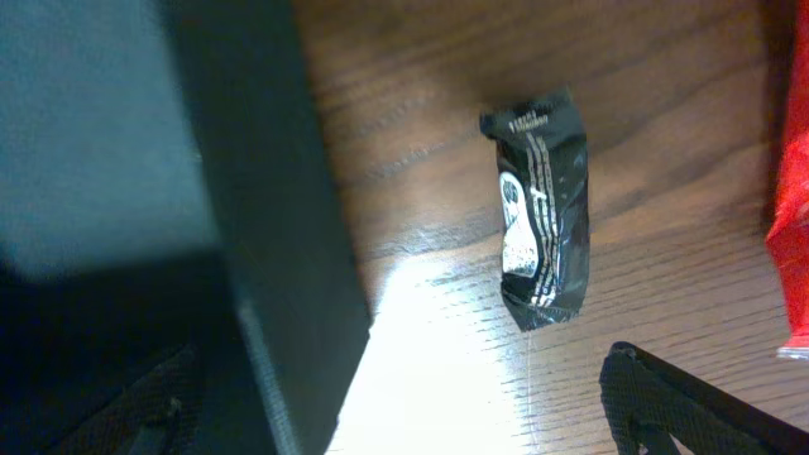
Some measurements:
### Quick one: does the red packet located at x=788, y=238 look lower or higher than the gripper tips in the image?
Higher.

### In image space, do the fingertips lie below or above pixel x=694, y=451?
Above.

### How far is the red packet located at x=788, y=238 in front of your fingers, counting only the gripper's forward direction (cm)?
Around 4.7 centimetres.

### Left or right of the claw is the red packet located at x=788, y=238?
Right.

